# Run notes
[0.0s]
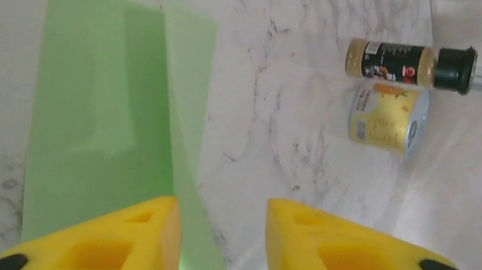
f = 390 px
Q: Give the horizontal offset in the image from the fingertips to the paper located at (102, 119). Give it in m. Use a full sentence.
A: The TCP must translate sideways to align with the paper located at (102, 119), by 0.053 meters to the left.
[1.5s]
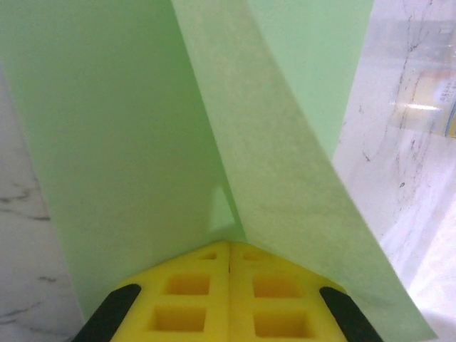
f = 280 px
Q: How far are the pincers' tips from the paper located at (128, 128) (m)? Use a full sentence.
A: The paper located at (128, 128) lies roughly 0.059 meters from the fingertips.
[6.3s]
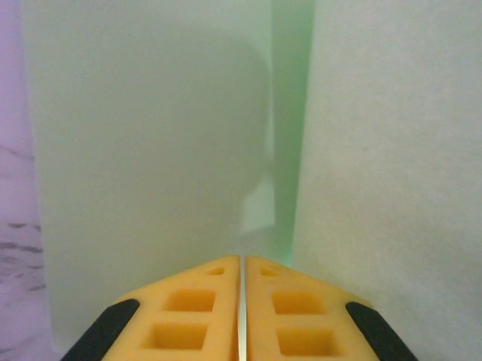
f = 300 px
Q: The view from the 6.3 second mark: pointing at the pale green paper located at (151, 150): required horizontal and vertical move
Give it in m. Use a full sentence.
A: To aim the arm at the pale green paper located at (151, 150), jog it 0.022 meters to the left and 0.044 meters up.
